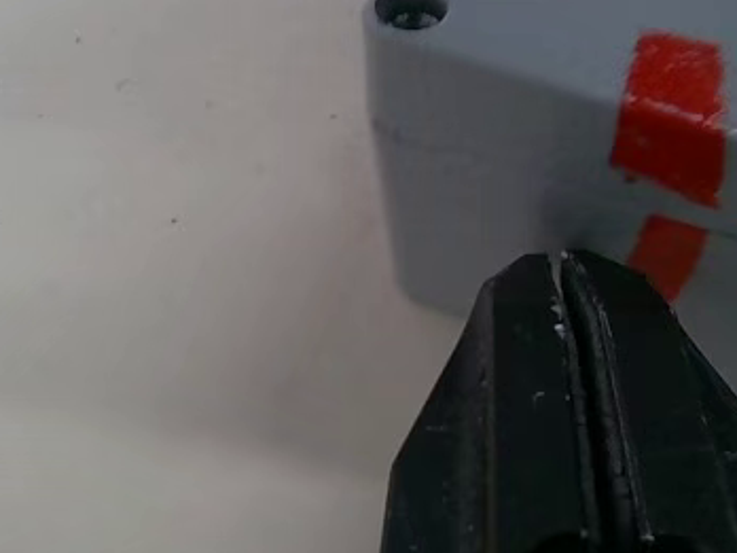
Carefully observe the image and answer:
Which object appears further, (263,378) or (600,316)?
(263,378)

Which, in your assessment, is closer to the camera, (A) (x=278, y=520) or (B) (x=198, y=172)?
(A) (x=278, y=520)

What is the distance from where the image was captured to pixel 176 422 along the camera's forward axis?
0.425 ft

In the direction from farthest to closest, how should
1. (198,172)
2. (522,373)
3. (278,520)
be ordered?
(198,172)
(278,520)
(522,373)

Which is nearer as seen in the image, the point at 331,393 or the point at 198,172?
the point at 331,393

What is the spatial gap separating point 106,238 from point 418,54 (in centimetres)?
8.2

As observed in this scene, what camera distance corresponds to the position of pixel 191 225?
146 millimetres

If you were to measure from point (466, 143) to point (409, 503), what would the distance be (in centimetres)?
4.2

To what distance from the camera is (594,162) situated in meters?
0.085

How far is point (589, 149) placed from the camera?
83 millimetres

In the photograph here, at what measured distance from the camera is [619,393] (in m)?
0.067

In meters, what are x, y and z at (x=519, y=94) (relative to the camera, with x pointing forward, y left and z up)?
(0.081, -0.015, 0.018)

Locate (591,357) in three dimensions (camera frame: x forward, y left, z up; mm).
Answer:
(75, -20, -7)

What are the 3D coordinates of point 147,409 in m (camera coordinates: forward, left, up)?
(0.131, 0.032, -0.020)

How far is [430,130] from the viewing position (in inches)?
3.62

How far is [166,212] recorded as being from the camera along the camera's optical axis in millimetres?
148

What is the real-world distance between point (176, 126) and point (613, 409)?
113 mm

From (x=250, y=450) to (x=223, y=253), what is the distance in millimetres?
34

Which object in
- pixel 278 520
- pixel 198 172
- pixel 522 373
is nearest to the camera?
pixel 522 373

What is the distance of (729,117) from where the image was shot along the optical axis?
2.94 inches

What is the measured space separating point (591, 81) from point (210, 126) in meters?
0.094

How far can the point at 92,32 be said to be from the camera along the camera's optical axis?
171mm

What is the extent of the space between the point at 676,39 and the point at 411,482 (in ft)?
0.165
